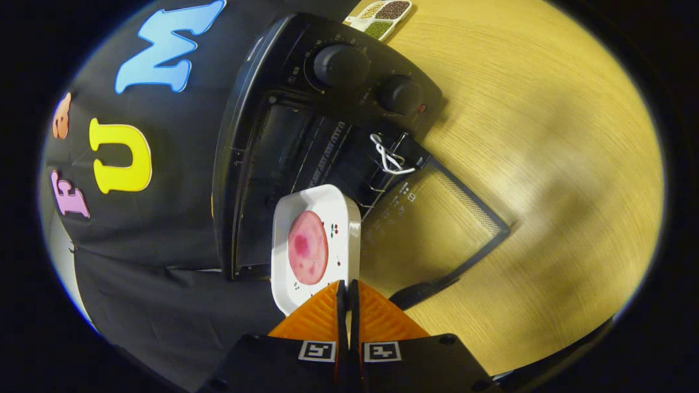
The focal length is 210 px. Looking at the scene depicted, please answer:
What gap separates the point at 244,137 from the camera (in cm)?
12.0

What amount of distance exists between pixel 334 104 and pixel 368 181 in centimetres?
10.5

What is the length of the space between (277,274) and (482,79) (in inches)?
13.23

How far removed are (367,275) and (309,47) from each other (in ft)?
0.97

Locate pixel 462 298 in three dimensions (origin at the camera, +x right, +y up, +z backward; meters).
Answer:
(0.113, -0.117, -0.164)

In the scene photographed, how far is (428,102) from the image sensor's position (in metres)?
0.17

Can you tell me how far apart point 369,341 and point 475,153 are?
0.19 m

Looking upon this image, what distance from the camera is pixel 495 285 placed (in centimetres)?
14.0

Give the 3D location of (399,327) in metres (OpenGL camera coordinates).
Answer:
(0.024, -0.073, -0.081)

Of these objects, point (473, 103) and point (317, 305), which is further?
point (473, 103)

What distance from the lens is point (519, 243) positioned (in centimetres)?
13.0

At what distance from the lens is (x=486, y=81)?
0.471ft

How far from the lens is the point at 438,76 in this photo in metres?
0.19

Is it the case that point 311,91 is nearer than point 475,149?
Yes

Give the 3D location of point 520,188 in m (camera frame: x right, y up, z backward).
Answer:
(0.142, 0.007, -0.131)

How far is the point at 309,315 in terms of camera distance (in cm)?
9.4

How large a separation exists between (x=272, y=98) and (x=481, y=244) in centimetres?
21.0

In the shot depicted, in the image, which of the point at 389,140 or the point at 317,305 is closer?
the point at 317,305

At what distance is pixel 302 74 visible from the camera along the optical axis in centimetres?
10.4

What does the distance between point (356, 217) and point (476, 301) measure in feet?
0.51

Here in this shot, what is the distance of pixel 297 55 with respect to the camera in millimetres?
92
